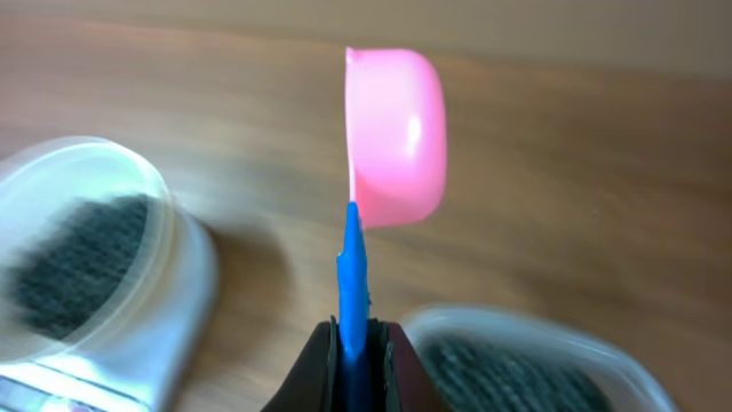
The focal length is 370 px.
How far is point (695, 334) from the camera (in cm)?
27.5
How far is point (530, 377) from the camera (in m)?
0.248
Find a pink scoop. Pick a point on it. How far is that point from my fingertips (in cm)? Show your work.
Where the fingertips would meet: pixel (361, 341), depth: about 9.5 cm
Pink scoop: pixel (395, 104), depth: about 12.7 cm
Ahead = object depth - fingertip depth = 12.7 - 9.5 = 3.2 cm
Right of the fingertips: about 1.2 cm
Down from the fingertips: about -6.9 cm
Distance = sqrt(ahead^2 + right^2 + down^2) = sqrt(3.2^2 + 1.2^2 + (-6.9)^2) = 7.7 cm
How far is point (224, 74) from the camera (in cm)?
45.7
